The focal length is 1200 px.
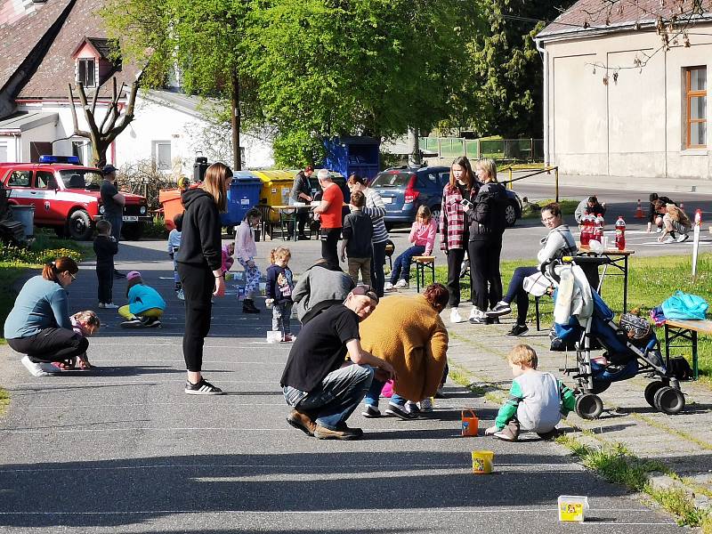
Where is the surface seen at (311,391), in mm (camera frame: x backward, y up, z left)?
(-9352, -969, 344)

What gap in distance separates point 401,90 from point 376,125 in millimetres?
2676

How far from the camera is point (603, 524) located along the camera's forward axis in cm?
693

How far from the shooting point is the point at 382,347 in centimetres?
997

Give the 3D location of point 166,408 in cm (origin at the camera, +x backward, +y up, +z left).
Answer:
(-1041, -123, 164)

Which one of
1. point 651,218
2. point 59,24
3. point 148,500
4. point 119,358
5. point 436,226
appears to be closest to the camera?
point 148,500

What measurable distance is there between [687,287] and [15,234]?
14.2 m

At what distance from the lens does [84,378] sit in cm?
1209

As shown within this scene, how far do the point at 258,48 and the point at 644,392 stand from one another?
2926cm

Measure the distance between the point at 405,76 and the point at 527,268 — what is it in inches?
928

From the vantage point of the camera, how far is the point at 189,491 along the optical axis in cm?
758

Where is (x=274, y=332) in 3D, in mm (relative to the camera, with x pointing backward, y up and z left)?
(-14922, -815, 1014)

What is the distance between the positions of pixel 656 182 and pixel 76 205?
87.1 ft

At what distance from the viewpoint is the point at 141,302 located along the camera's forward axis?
16.2 m

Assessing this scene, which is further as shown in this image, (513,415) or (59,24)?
(59,24)

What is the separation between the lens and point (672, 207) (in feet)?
91.6

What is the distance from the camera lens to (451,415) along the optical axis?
409 inches

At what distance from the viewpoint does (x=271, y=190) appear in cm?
3288

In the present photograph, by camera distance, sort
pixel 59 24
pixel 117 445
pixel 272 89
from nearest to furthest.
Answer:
1. pixel 117 445
2. pixel 272 89
3. pixel 59 24

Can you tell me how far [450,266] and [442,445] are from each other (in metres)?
7.02

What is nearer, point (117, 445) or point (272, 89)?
point (117, 445)

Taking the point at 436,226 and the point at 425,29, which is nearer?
the point at 436,226

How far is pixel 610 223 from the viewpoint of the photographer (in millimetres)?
33656
